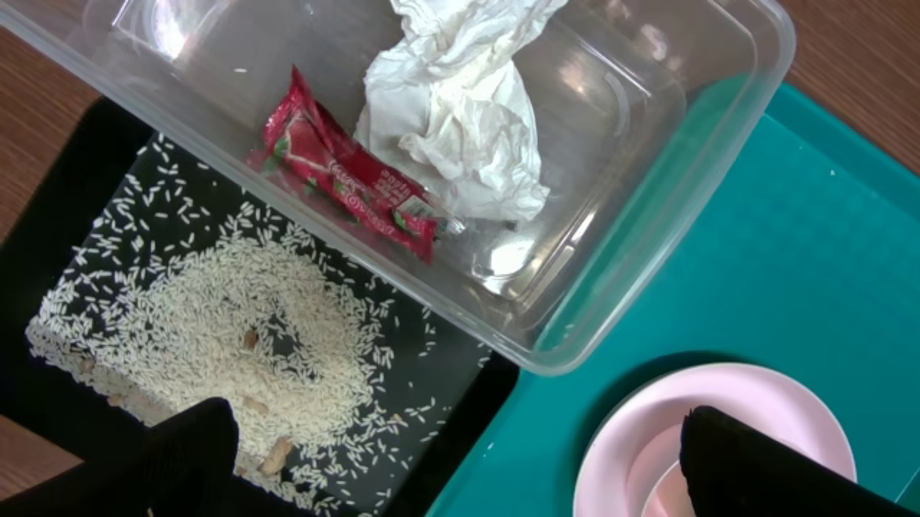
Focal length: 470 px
hand lateral shift for the red sauce packet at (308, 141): Left 0.085 m.
forward gripper travel left to the black tray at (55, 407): 0.145 m.
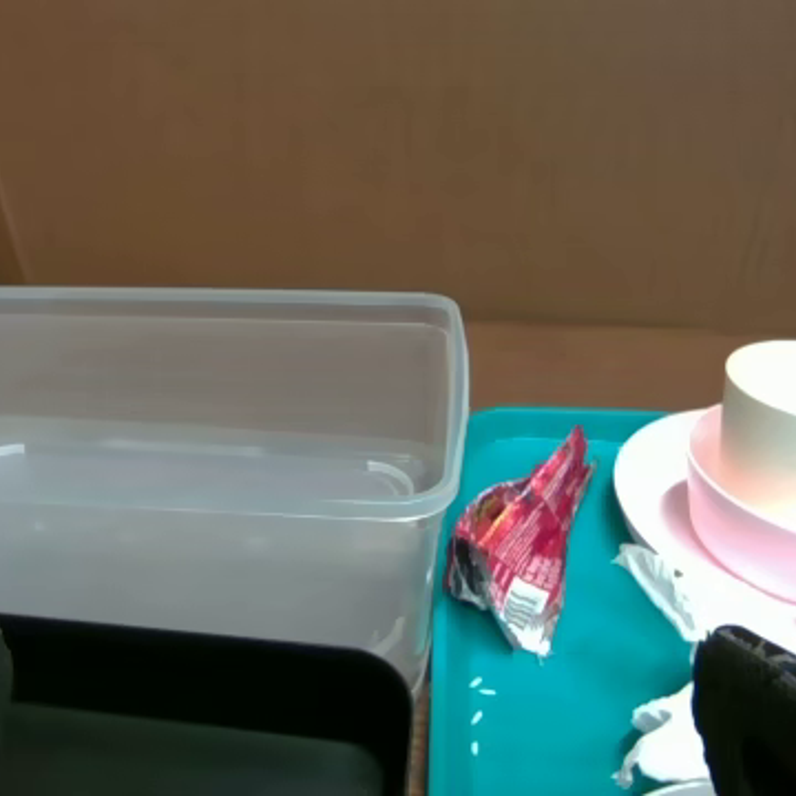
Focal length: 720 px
hand lateral shift for the red packet: Right 0.066 m.
forward gripper travel left to the red packet: 0.182 m.
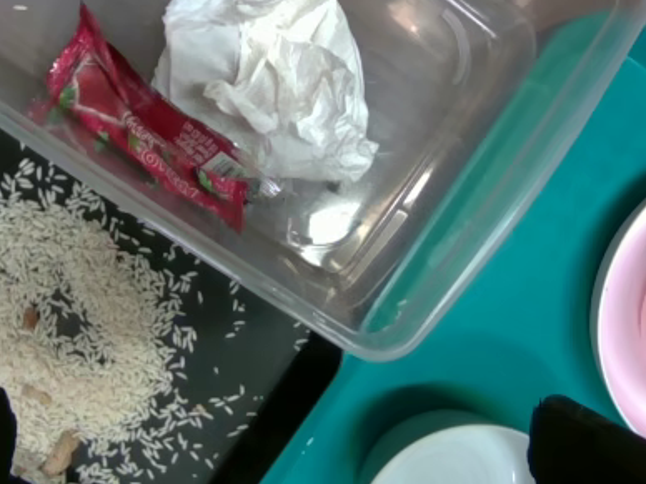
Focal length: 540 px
hand lateral shift for the red sauce packet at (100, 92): Left 0.083 m.
forward gripper travel left to the red sauce packet: 0.186 m.
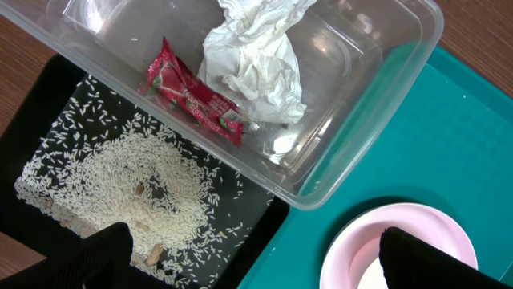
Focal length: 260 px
hand lateral shift for the red sauce packet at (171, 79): Left 0.085 m.
forward gripper travel left to the white napkin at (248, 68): 0.189 m.
